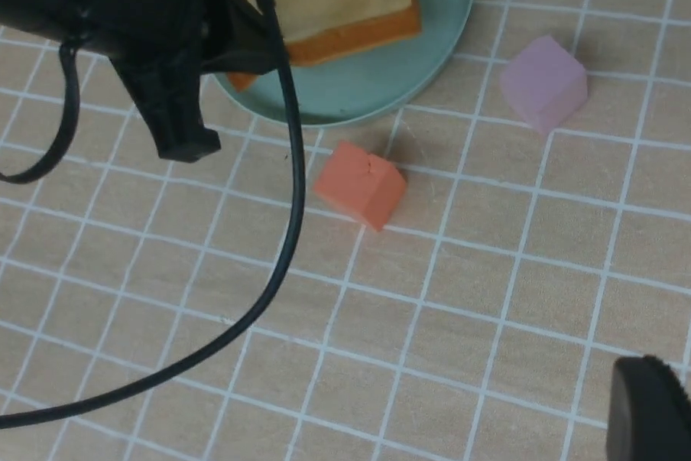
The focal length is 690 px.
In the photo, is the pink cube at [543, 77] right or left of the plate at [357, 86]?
Right.
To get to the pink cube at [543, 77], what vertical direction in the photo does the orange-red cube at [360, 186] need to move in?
Up.
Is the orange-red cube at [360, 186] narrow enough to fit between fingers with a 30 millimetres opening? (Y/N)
N.
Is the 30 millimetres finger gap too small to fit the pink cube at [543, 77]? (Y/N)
Y.
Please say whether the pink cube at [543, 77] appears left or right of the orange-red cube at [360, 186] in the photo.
Right.
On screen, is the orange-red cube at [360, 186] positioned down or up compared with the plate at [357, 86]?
Down.
